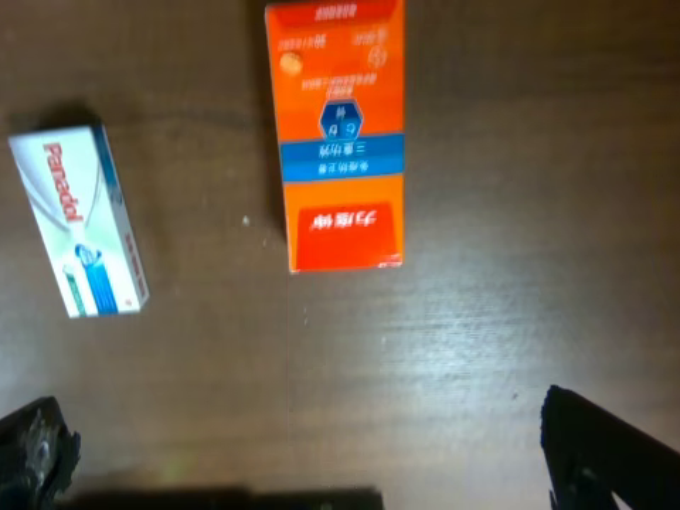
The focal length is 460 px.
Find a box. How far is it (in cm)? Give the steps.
Location: (64, 160)
Endpoints: (55, 130), (105, 313)
Apparent span = sqrt((105 - 55)**2 + (313 - 130)**2) = 190 px
Physical span ~ 12.0 cm
Distance from the camera = focal length * physical span / apparent span = 460 * 12.0 / 190 = 29.1 cm
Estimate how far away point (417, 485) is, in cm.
39.0
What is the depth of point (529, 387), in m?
0.348
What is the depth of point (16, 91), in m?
0.280
